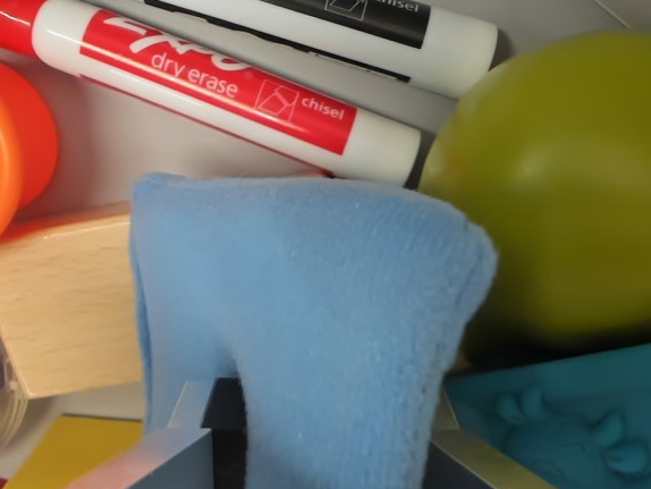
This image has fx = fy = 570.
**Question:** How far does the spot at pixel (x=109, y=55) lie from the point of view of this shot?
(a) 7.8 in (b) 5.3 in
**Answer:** (b)

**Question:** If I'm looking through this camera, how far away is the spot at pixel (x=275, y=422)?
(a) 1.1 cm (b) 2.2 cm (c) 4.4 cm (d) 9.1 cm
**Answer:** (d)

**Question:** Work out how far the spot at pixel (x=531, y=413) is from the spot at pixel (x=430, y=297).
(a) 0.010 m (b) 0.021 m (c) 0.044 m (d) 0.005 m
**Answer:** (c)

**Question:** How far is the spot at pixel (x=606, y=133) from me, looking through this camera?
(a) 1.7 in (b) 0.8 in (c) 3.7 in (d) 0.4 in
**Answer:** (c)

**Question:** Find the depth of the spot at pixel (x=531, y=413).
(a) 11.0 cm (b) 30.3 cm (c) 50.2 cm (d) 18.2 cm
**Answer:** (a)

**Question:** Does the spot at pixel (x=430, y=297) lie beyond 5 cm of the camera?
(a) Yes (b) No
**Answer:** (a)

